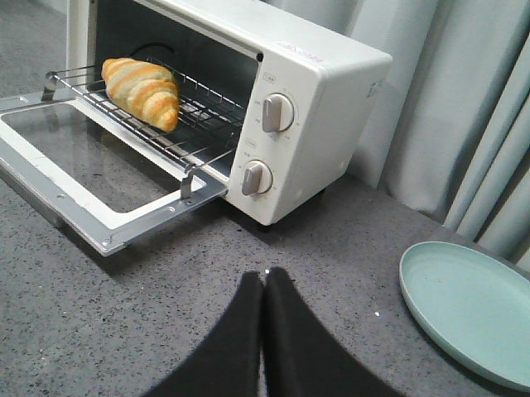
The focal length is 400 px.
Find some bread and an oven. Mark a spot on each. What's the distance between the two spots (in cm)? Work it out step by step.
Bread: at (142, 87), depth ≈ 45.9 cm
Oven: at (278, 90), depth ≈ 38.5 cm
Gap in the image plane ≈ 15.3 cm
Depth gap = 45.9 - 38.5 = 7.4 cm
Distance = sqrt(gap in the image plane^2 + depth gap^2) = sqrt(15.3^2 + 7.4^2) = 17.0 cm
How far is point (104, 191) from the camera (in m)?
0.47
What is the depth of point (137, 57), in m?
0.60
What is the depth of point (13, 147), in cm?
43.2
